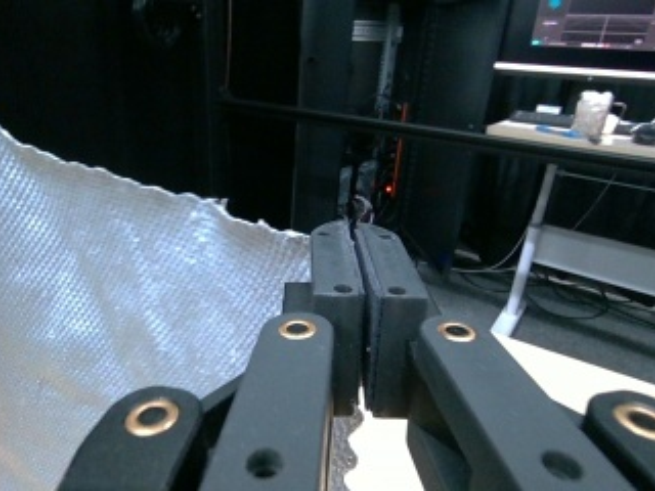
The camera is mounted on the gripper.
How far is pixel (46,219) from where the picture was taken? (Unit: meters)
0.18 m.
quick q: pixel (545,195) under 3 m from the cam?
Yes.
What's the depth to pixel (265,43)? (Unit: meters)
1.48 m.
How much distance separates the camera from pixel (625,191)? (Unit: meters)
1.64 m.
